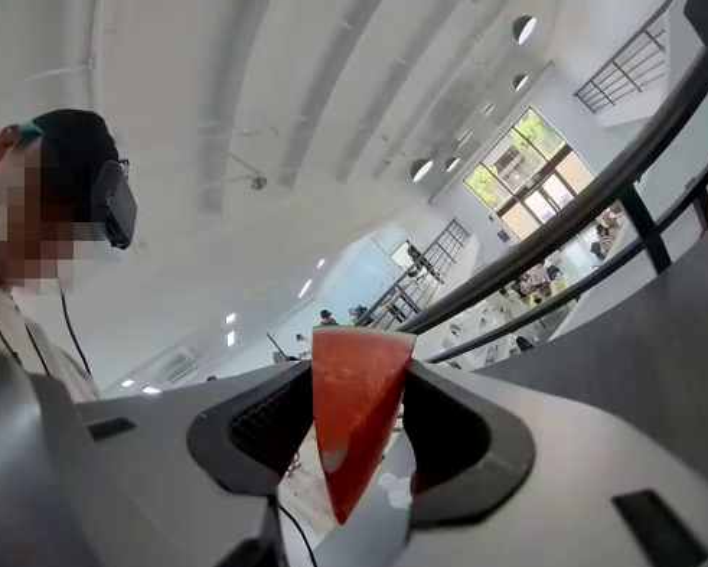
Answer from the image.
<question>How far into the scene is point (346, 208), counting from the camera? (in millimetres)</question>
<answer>Roughly 3947 millimetres from the viewpoint.</answer>
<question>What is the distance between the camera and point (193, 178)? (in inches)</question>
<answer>Looks like 74.9 inches.</answer>
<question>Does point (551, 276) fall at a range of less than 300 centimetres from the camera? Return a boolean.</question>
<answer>False</answer>
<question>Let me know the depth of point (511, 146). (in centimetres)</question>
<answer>The camera is 453.3 centimetres from point (511, 146).</answer>
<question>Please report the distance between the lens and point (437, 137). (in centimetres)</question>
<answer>Around 463.3 centimetres.</answer>
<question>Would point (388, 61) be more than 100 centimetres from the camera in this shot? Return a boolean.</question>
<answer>True</answer>
